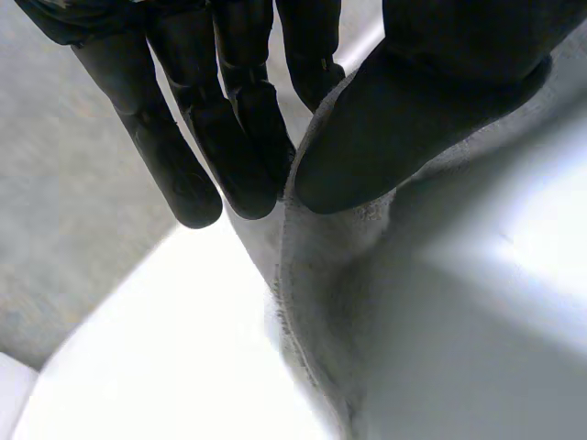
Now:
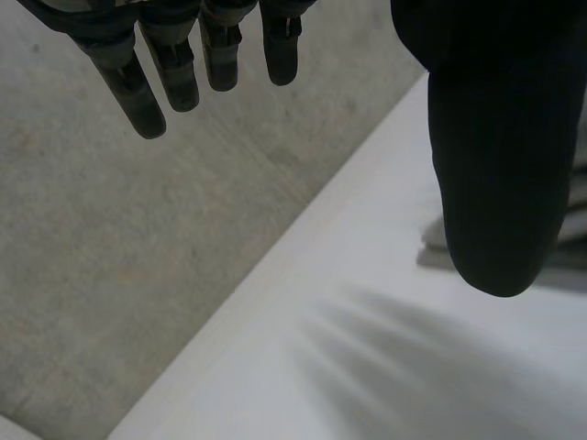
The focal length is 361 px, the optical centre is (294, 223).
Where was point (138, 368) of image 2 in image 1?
[93, 277]
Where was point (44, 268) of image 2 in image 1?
out of view
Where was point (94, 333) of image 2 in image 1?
[41, 238]
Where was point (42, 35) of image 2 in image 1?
out of view
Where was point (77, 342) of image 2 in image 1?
[21, 246]
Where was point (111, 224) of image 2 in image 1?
[56, 116]
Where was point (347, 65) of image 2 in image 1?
out of view
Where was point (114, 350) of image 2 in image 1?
[64, 257]
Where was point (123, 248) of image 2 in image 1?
[71, 146]
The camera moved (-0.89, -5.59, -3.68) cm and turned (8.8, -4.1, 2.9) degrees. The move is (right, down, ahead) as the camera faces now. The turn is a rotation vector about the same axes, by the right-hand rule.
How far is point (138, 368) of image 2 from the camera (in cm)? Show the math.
Match in image 1: (93, 277)
Lens distortion: small
Corrected for the turn = (93, 277) rotated by (-8.8, 4.1, -2.9) degrees = (123, 342)
Disparity in y = 342 - 368 = -26 px
Pixels from centre = 342 - 223 = 119 px
Depth = (focal length * move down - pixels from centre * move ahead) / disparity = (361 * (-5.59) - 119 * (-3.68)) / (-26) = (-2017.99 - (-437.92)) / (-26) = -1580.07 / (-26) = 60.8 cm
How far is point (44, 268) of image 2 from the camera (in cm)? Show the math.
Match in image 1: out of view, so can't triangulate
Estimated depth: about 55.5 cm
